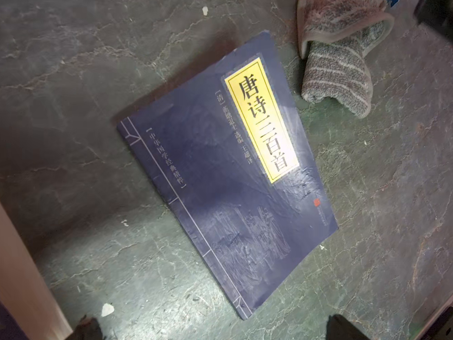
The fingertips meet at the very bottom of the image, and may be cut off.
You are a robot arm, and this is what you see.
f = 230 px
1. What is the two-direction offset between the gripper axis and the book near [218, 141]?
To line the gripper up with the book near [218, 141] in its own frame, it should move 0.003 m to the right and 0.041 m up.
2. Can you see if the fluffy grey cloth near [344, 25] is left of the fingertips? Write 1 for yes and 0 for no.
0
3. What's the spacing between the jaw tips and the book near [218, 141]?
0.135 m.
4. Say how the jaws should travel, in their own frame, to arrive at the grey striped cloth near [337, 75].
It's 0.119 m to the right, 0.088 m up and 0.185 m forward in the gripper's frame.
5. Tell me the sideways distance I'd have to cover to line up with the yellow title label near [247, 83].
Roughly 0.027 m to the right.
